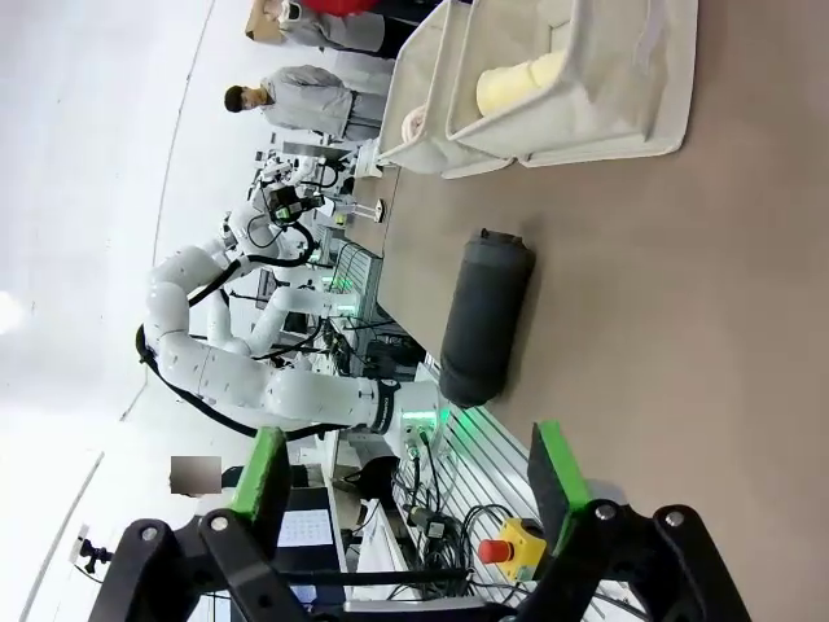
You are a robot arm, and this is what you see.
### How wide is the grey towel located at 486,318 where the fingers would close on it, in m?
0.080 m.

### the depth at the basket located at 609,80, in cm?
29.7 cm.

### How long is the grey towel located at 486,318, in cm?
21.0 cm.

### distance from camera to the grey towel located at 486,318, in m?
0.518 m.

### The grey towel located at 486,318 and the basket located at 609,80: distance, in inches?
11.4 in.

